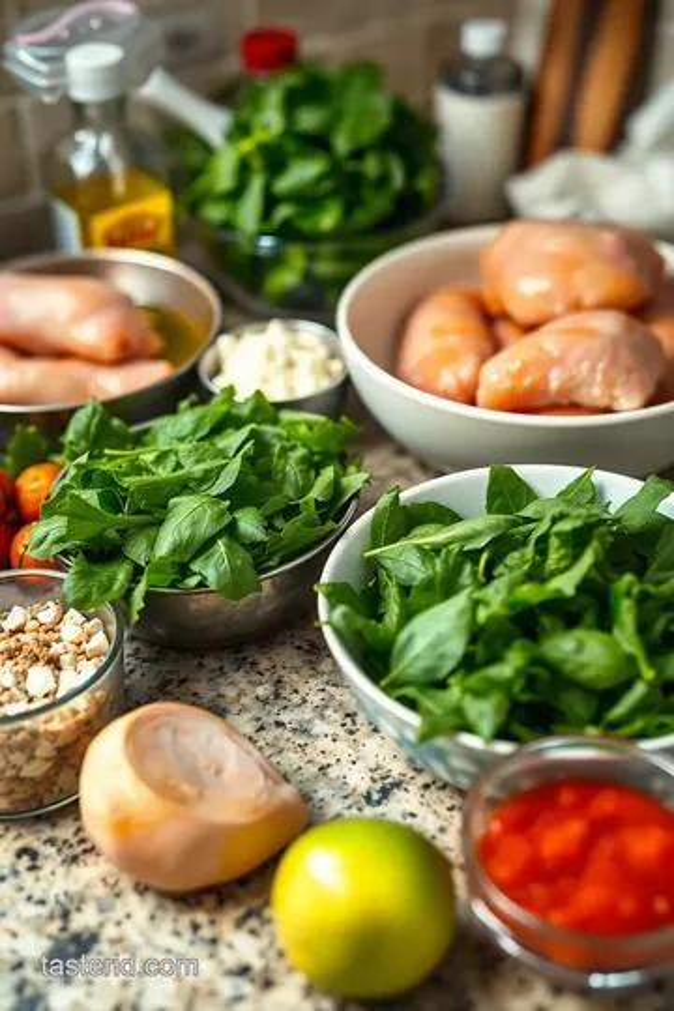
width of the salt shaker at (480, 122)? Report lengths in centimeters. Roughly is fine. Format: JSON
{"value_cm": 6}
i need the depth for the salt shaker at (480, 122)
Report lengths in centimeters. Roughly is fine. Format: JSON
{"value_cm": 126}
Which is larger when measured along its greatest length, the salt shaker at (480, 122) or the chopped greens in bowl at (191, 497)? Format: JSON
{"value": "chopped greens in bowl"}
